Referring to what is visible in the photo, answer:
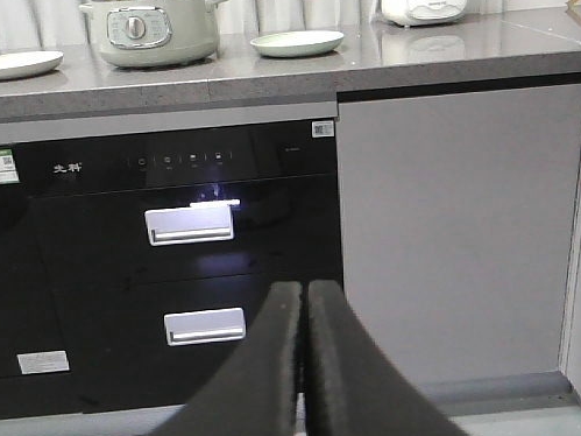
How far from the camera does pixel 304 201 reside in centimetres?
112.7

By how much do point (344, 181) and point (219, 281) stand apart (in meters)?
0.331

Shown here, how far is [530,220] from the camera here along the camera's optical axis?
1148 millimetres

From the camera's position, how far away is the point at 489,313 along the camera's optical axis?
1248 millimetres

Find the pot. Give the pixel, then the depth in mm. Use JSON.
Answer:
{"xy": [149, 30], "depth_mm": 1072}

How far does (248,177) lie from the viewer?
1.103 m

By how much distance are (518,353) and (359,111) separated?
66.8 centimetres

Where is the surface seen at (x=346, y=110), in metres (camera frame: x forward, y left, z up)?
(1.044, -0.101, 0.195)

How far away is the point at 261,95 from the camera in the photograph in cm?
101.7

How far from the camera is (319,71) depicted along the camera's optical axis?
1.007m

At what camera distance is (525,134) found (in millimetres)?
1066

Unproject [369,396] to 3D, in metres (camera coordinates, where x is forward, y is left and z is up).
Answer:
(0.079, -0.010, -0.023)

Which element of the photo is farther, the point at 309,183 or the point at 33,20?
the point at 33,20

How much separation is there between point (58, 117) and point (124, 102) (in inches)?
4.81

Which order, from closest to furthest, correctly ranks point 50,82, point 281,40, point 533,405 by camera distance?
1. point 50,82
2. point 281,40
3. point 533,405

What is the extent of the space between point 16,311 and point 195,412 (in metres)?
1.274

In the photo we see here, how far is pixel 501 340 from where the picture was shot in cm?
128.3

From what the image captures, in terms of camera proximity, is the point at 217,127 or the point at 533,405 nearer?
the point at 217,127
